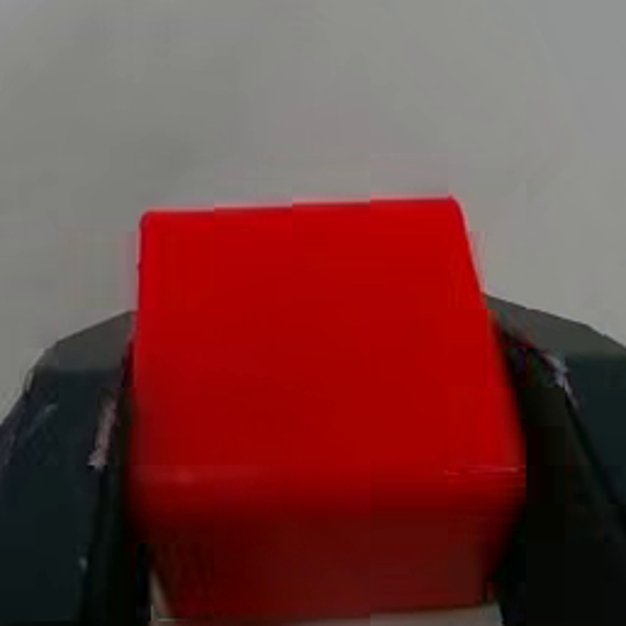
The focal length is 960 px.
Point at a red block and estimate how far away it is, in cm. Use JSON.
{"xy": [325, 471], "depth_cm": 7.2}
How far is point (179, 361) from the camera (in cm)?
8.0
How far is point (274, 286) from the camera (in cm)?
8.4
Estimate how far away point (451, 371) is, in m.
0.077
